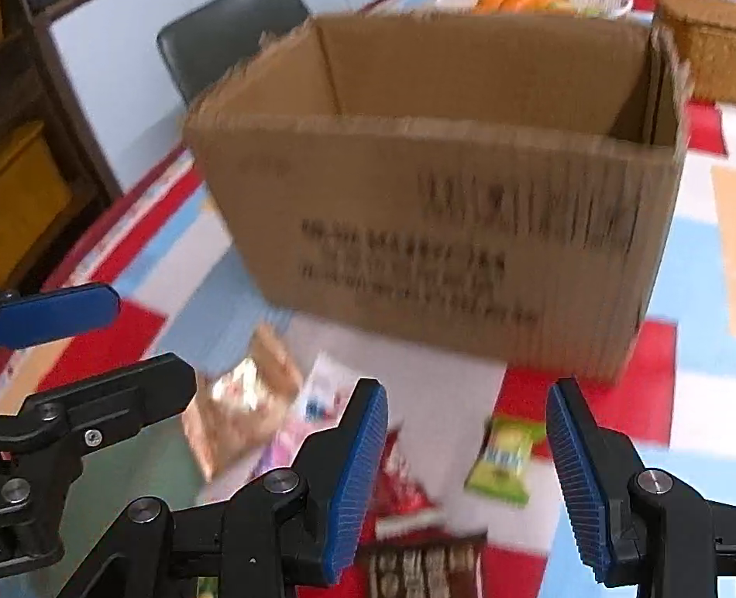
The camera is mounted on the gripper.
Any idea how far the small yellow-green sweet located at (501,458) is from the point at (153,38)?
1.138m

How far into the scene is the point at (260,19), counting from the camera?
0.857m

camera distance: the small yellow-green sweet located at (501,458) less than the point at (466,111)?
Yes

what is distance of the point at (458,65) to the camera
0.268m

